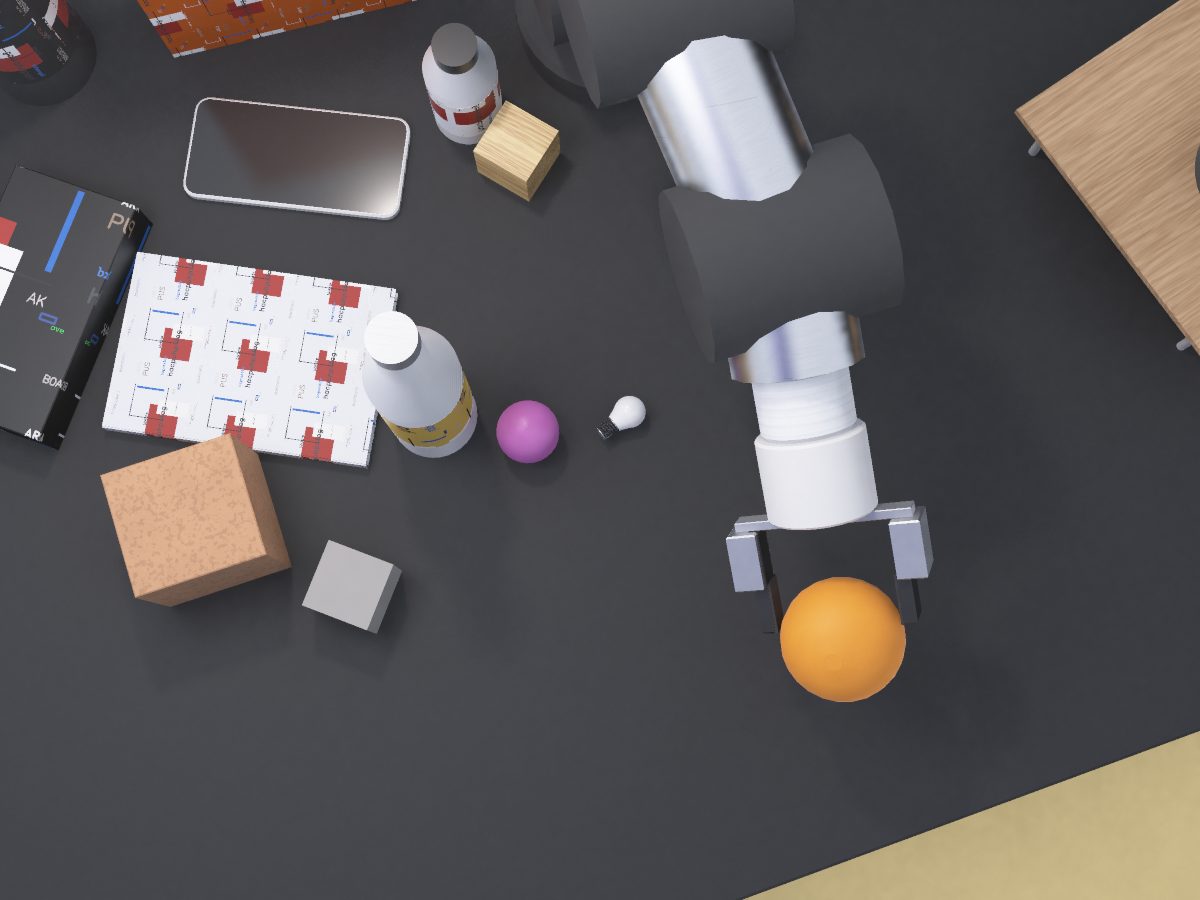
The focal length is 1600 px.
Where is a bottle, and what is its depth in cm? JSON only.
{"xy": [461, 83], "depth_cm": 105.5}
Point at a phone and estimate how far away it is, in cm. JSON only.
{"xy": [297, 158], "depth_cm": 113.6}
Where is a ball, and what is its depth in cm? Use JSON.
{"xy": [527, 431], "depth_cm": 106.9}
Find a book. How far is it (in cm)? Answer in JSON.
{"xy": [246, 359], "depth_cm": 110.8}
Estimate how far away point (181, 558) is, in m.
1.012
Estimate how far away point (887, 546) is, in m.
1.098
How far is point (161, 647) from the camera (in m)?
1.088
